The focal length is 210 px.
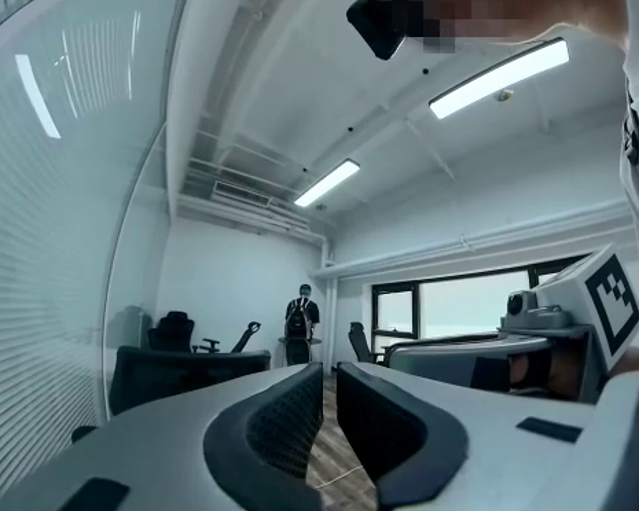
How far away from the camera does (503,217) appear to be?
87.05 inches

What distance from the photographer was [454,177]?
2.726m

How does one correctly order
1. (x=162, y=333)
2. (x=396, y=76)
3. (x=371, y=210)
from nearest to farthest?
(x=396, y=76) → (x=162, y=333) → (x=371, y=210)

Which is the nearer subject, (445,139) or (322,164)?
(445,139)

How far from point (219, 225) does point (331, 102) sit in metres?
2.805

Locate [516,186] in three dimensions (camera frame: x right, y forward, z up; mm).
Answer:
(2658, 2095, 977)

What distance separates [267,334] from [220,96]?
3.898 meters

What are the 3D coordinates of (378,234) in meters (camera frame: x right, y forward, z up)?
(1.130, 3.868, 0.414)

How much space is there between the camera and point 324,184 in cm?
323.0

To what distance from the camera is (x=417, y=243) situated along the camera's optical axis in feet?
10.493

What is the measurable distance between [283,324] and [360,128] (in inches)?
144.61

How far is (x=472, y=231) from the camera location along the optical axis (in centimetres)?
253.5

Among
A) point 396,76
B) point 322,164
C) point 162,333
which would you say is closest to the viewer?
point 396,76

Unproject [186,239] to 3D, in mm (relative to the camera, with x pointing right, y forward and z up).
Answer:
(-2299, 3254, 284)

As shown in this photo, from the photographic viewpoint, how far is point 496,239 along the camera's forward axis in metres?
2.249

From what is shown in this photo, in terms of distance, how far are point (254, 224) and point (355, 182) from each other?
1.999m

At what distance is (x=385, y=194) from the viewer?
370.0 cm

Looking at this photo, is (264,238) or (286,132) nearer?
(286,132)

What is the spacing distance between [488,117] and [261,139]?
10.228ft

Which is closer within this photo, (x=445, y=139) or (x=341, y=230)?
(x=445, y=139)

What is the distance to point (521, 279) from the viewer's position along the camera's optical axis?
2178mm

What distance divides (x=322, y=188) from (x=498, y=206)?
2.673 metres

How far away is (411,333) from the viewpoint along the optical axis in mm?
3267
